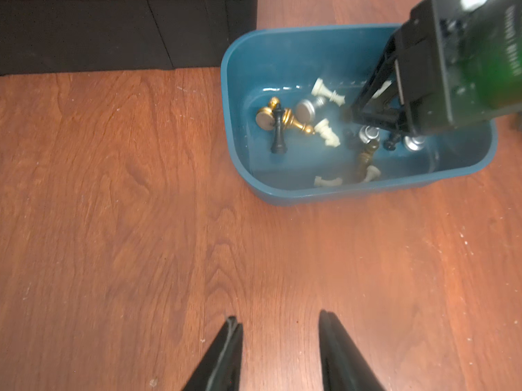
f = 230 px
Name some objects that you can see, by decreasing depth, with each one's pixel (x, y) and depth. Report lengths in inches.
white chess piece: [319, 89]; 11.0 in
black chess piece: [390, 144]; 10.5 in
white chess piece: [322, 128]; 10.3 in
blue plastic bin: [285, 64]; 10.3 in
gold chess piece: [364, 159]; 10.0 in
white chess piece: [373, 173]; 9.8 in
black chess piece: [278, 146]; 9.8 in

